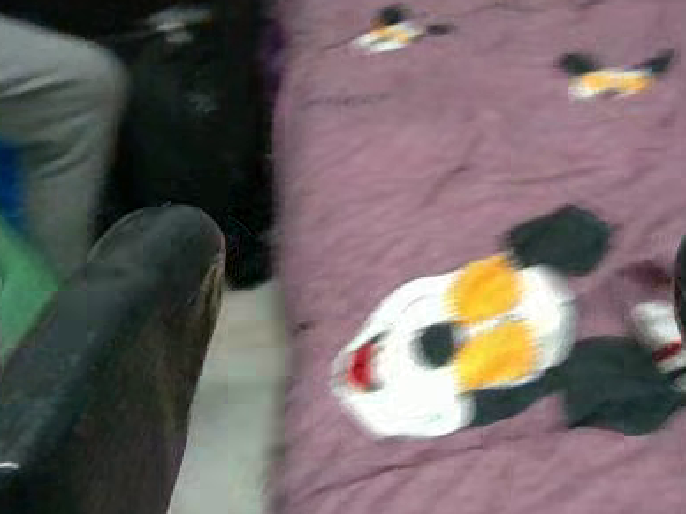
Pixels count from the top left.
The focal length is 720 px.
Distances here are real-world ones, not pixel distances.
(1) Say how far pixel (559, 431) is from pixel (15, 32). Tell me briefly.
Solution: Straight line: 801 mm.
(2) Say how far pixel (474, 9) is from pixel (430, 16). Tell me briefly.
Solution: Somewhere around 61 mm.
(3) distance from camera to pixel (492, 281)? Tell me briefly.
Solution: Maybe 560 mm.
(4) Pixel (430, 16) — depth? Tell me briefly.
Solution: Looks like 978 mm.
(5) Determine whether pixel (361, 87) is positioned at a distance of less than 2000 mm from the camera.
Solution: yes
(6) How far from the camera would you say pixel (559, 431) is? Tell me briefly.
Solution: Depth: 436 mm.
